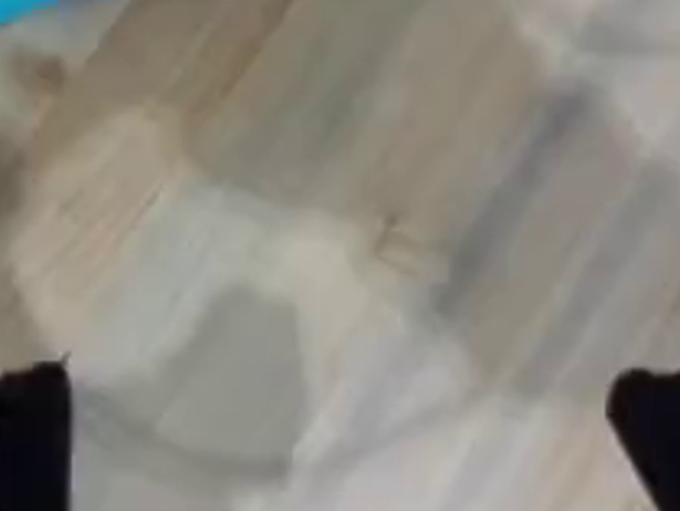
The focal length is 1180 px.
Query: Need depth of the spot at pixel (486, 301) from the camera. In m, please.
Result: 0.448 meters
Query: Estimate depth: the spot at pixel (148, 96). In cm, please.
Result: 39.1 centimeters
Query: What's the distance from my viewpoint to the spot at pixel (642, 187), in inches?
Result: 19.0 inches
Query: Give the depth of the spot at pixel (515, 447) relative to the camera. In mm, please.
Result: 451 millimeters
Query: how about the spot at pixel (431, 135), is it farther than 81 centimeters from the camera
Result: no
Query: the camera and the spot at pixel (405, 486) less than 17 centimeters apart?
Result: no
